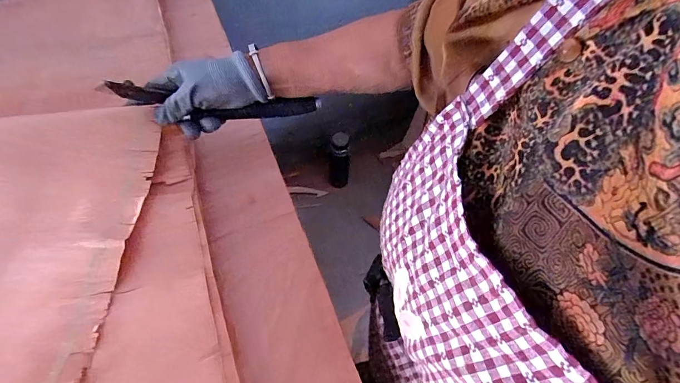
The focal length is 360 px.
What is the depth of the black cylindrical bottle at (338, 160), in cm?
150.5
